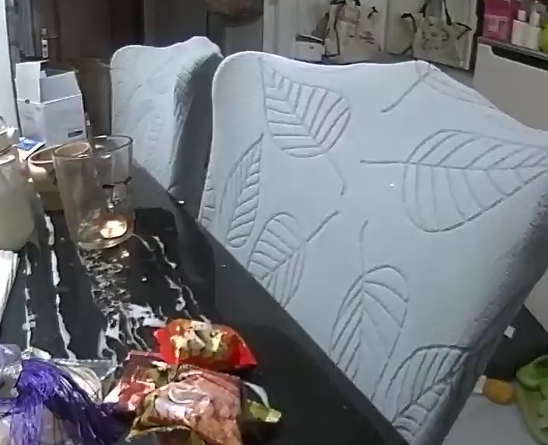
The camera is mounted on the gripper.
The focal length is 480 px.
Note to self: check how much farther point (61,11) is from the camera than point (370,124). (in mm) Leave out the unit.
2895
Give me the direct distance from point (370,124) to point (282,413). (in mm) Leave out the unit.
273
Checking: how far is point (347,183) from my camera right now (mm)? Leave out the unit.
431
distance from point (312,134) to point (61,11) (mm)? Leave out the unit.
3717
closest to cam between point (312,134) and point (120,434)?
point (120,434)
